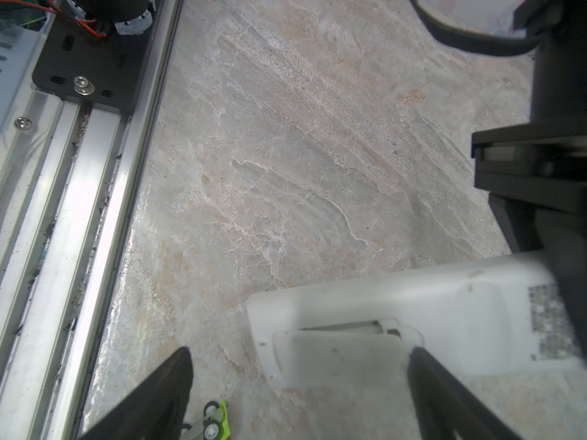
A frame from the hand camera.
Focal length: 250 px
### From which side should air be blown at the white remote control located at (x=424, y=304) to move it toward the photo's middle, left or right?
Right

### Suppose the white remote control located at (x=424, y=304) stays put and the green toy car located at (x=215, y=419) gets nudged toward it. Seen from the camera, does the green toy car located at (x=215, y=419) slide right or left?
Right

